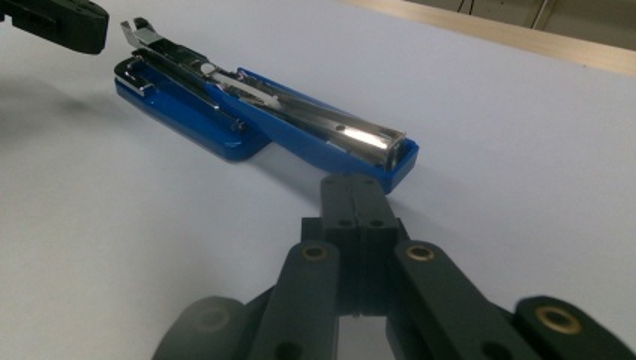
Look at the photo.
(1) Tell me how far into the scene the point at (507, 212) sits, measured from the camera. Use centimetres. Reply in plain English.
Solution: Estimated at 15.0 centimetres.
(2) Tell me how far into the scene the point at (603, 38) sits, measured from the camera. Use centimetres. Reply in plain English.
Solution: Estimated at 106.3 centimetres.
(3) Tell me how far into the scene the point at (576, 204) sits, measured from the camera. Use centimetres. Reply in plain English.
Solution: Estimated at 15.1 centimetres.
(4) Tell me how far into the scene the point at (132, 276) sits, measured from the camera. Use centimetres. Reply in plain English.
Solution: Estimated at 13.3 centimetres.
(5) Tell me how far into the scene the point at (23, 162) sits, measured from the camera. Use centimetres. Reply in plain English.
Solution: Estimated at 18.2 centimetres.
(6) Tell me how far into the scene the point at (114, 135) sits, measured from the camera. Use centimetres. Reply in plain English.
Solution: Estimated at 19.6 centimetres.
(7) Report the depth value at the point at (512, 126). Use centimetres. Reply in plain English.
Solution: Estimated at 19.1 centimetres.
